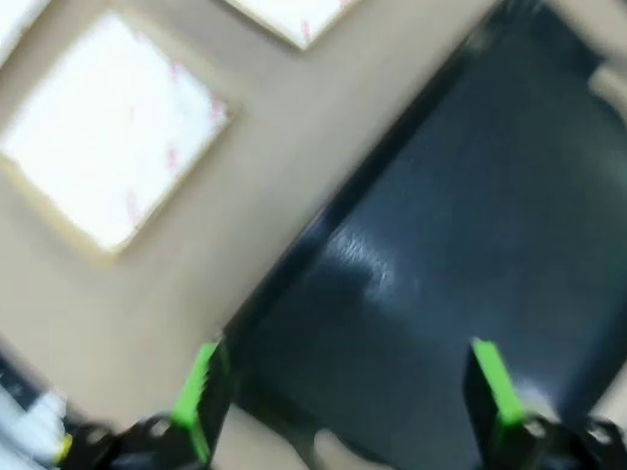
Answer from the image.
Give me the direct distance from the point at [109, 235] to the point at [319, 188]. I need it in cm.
Around 14.8 cm.

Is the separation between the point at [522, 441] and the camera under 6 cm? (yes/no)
No.

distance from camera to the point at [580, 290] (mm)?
Around 304 mm.

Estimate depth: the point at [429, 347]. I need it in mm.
Around 300 mm.

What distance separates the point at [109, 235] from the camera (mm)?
Around 278 mm.

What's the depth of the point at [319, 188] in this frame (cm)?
Around 28.9 cm.

